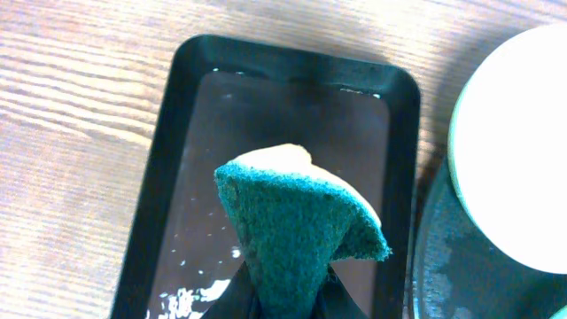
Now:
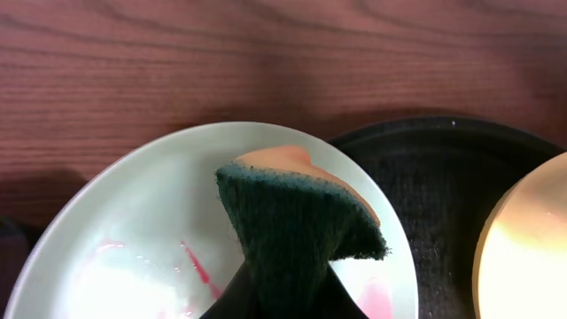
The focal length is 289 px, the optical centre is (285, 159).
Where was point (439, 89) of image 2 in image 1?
out of view
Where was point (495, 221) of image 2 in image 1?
out of view
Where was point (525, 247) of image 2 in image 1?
out of view
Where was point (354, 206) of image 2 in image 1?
on the gripper
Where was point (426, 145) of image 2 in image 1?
out of view
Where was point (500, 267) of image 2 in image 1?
out of view
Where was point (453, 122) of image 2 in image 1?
out of view
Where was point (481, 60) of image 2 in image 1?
out of view
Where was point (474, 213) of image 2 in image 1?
out of view
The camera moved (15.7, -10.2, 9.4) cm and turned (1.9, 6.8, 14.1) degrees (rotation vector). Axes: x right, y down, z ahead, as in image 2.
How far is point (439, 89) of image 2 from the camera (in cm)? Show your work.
Match in image 1: out of view, so can't triangulate
Depth by eye ≈ 22.0 cm
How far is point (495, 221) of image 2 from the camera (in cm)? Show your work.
Match in image 1: out of view, so can't triangulate
Depth by eye ≈ 16.6 cm
